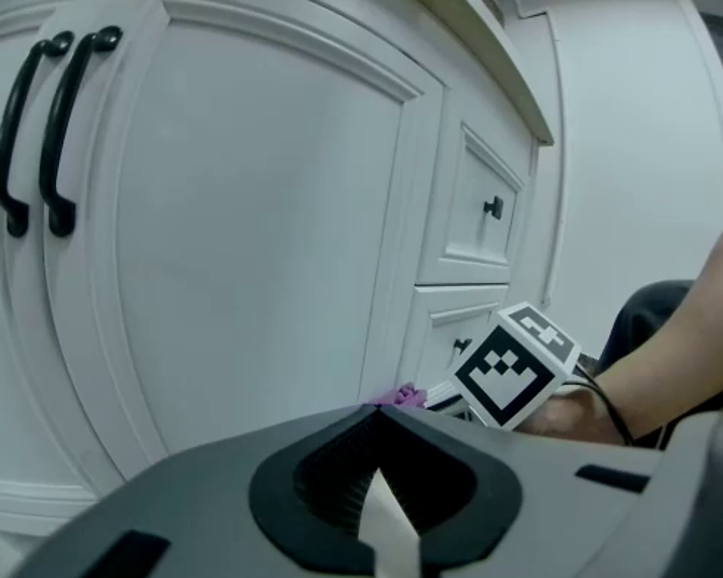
- point (561, 211) depth: 89 centimetres
- point (328, 124) camera depth: 14 centimetres
- point (338, 216) distance to camera: 17 centimetres
- camera-to-point (490, 143) distance: 25 centimetres
- lens-to-point (381, 347) distance: 23 centimetres
- which nearer point (564, 266) vs point (472, 305): Point (472, 305)
